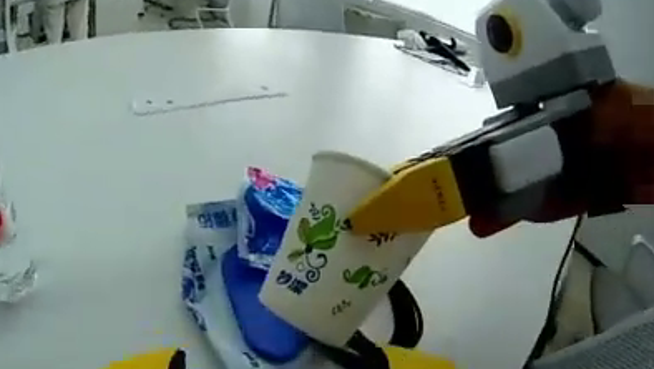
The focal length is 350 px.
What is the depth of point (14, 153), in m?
0.368
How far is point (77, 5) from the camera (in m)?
2.040
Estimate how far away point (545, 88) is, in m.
0.139
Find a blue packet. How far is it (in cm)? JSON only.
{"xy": [271, 200], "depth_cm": 29.4}
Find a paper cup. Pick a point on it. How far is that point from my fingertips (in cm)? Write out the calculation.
Where the fingertips would meet: at (272, 334), depth ≈ 12.4 cm
Paper cup: at (329, 276), depth ≈ 15.5 cm
Ahead = object depth - fingertip depth = 15.5 - 12.4 = 3.1 cm
Right of the fingertips ≈ 2.5 cm
Down from the fingertips ≈ -1.5 cm
Total distance = sqrt(ahead^2 + right^2 + down^2) = sqrt(3.1^2 + 2.5^2 + (-1.5)^2) = 4.3 cm
